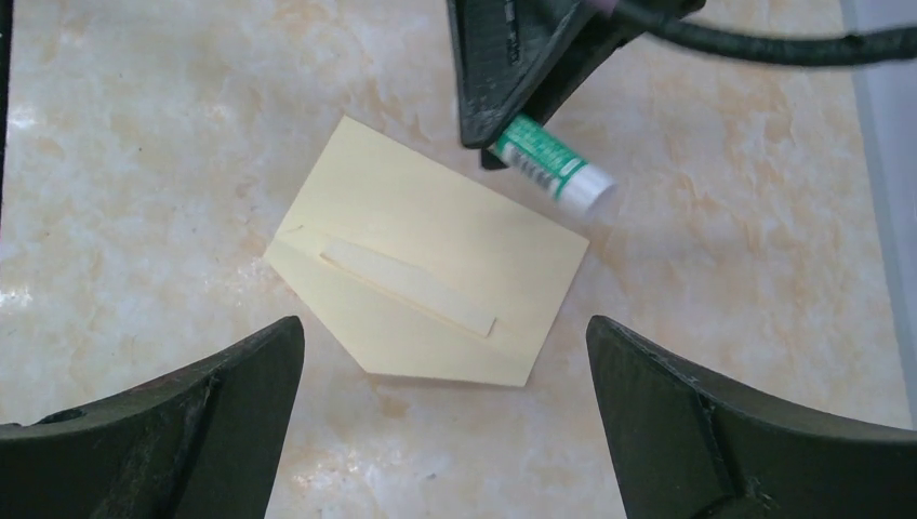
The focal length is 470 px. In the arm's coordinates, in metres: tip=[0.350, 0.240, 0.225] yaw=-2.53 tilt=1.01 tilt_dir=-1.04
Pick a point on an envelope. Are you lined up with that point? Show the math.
Envelope: at (430, 270)
Spot straight below the gripper: (418, 328)
Gap right in the picture ≈ 0.010 m
Gap up in the picture ≈ 0.043 m
Picture right, in the arm's axes = (cos(yaw), sin(yaw)) = (cos(-2.53), sin(-2.53)) = (-0.819, -0.574)
Picture up, in the arm's axes = (-sin(yaw), cos(yaw)) = (0.574, -0.819)
Move = gap right × picture right + gap up × picture up = 0.010 × (-0.819, -0.574) + 0.043 × (0.574, -0.819) = (0.016, -0.041) m
Goal = tip + move = (0.350, 0.240) + (0.016, -0.041) = (0.366, 0.199) m
Length of the move = √(0.016² + (-0.041)²) = 0.044 m
Lined up (within 0.02 m)? 0.044 ≥ 0.02, so no
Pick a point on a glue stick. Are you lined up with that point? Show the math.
Glue stick: at (574, 183)
Spot straight below the gripper: (418, 328)
Gap right in the picture ≈ 0.048 m
Gap up in the picture ≈ 0.052 m
Picture right, in the arm's axes = (cos(yaw), sin(yaw)) = (cos(-2.53), sin(-2.53)) = (-0.819, -0.574)
Picture up, in the arm's axes = (-sin(yaw), cos(yaw)) = (0.574, -0.819)
Move = gap right × picture right + gap up × picture up = 0.048 × (-0.819, -0.574) + 0.052 × (0.574, -0.819) = (-0.009, -0.070) m
Goal = tip + move = (0.350, 0.240) + (-0.009, -0.070) = (0.341, 0.170) m
Length of the move = √((-0.009)² + (-0.070)²) = 0.071 m
Lined up (within 0.02 m)? 0.071 ≥ 0.02, so no
